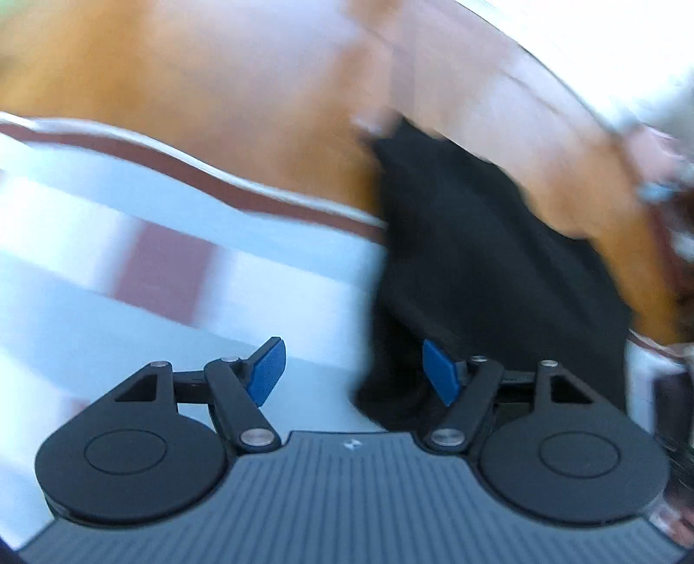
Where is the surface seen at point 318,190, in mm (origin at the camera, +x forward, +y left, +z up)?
(235, 23, 71)

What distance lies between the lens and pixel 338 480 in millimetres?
50

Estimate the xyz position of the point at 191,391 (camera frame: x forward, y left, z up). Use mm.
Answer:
(88, 48, -33)

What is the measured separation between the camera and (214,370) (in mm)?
92

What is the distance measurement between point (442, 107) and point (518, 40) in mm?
939

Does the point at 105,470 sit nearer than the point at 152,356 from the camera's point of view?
Yes

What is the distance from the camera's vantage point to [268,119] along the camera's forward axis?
241 mm

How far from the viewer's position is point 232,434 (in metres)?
0.062

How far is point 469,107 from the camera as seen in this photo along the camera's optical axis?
1.285 ft

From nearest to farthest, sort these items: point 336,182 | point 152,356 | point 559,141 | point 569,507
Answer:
point 569,507 → point 152,356 → point 336,182 → point 559,141

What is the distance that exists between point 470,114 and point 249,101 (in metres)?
0.305

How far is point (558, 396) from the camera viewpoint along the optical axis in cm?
8.1

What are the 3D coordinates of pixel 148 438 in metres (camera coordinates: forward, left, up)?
(0.054, 0.043, -0.033)

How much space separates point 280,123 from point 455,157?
0.545 ft

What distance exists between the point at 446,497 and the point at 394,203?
220mm

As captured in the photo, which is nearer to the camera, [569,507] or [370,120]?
[569,507]

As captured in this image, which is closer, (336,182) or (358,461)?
(358,461)

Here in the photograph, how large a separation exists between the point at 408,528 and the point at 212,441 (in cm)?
4.2

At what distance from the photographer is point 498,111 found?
0.432m

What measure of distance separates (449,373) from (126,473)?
0.107 m

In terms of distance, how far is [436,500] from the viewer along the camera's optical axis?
44 mm

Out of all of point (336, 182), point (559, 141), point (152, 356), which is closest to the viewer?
point (152, 356)

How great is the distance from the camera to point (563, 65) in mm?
818
